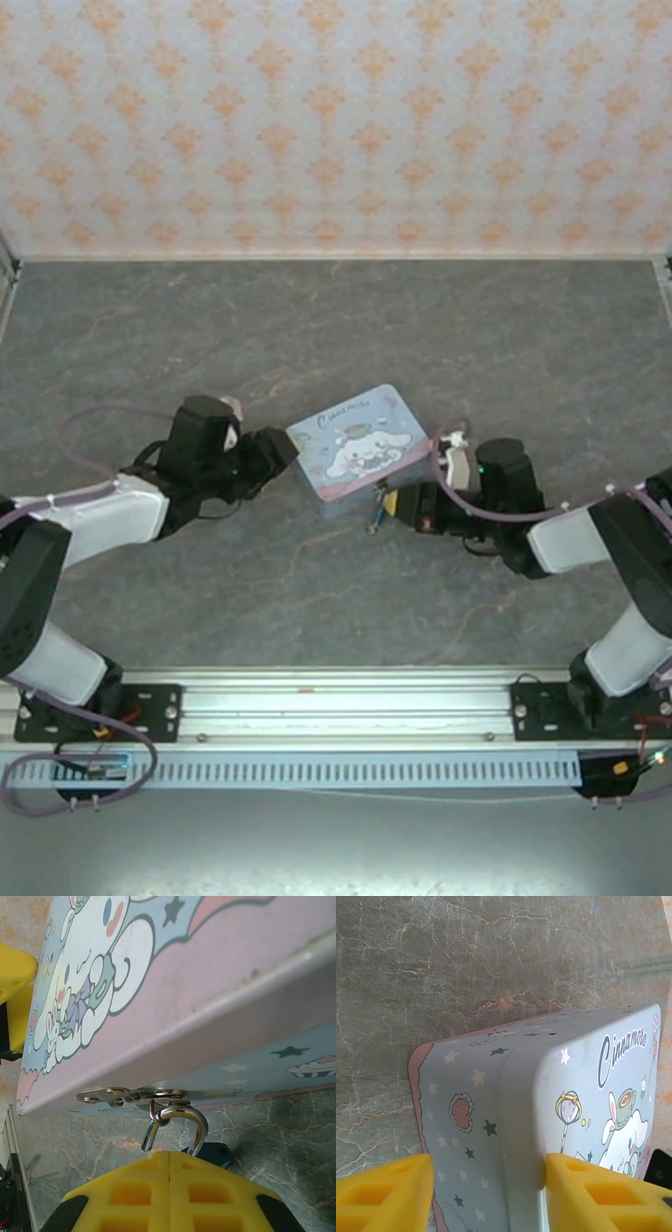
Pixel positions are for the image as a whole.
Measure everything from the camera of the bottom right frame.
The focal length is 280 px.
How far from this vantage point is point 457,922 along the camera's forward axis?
14.8 centimetres

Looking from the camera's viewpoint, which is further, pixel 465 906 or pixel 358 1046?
pixel 465 906

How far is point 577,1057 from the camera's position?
9.9cm

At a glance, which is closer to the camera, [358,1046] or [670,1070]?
[358,1046]

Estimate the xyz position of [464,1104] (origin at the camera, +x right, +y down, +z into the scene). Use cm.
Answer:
(-1.4, 1.5, 10.0)

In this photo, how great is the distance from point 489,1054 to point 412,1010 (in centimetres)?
5.7

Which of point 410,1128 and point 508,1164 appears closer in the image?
point 508,1164

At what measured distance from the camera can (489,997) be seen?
6.86 inches

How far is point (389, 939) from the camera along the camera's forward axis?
0.12m

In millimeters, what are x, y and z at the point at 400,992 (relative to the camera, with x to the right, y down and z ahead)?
(-48, -34, 125)

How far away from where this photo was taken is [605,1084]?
12.6 centimetres

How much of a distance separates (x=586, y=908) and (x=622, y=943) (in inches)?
4.67

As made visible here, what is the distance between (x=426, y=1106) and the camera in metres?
0.12

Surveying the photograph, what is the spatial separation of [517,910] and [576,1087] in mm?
144

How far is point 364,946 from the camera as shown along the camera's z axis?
0.11 m

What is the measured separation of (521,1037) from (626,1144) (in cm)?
10.2

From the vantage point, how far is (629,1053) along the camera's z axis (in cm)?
15.1
